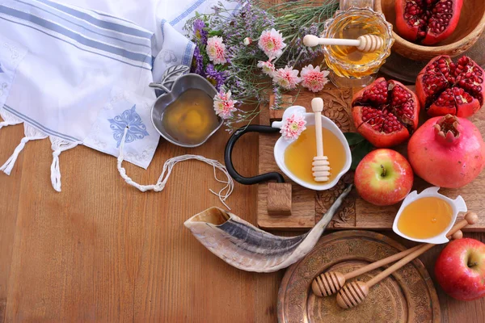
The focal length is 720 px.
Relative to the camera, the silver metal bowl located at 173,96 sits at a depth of 91.7 cm.
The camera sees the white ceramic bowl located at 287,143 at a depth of 87.5 cm.
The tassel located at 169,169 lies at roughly 93.3 cm from the camera.
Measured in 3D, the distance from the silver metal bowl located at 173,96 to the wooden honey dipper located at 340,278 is 30.8 cm.
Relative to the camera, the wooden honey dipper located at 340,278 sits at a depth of 85.3 cm.
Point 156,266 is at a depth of 91.5 cm.
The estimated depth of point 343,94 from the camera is 89.4 cm.
